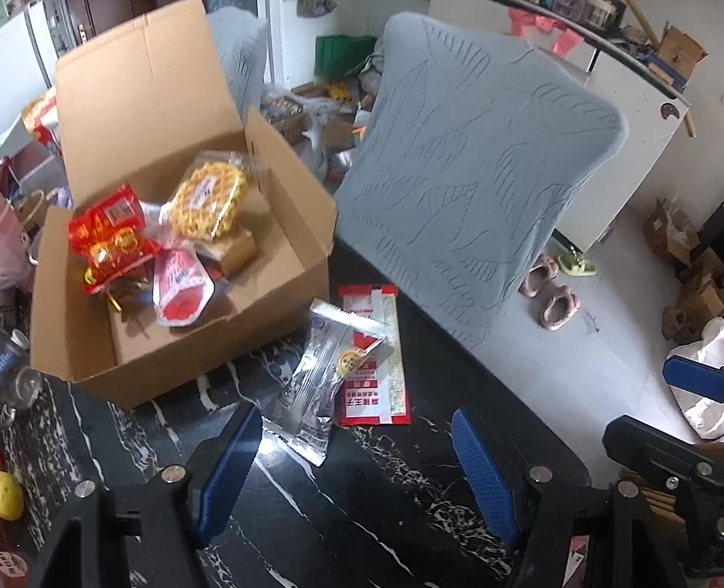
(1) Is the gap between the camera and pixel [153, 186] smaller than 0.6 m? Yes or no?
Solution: yes
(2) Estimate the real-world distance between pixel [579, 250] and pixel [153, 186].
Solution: 168.3 cm
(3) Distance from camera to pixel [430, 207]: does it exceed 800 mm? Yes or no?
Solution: no
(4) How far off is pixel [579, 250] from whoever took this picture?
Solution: 136.3 cm
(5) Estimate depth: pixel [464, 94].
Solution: 46.3 cm
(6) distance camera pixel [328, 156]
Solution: 146.6 cm
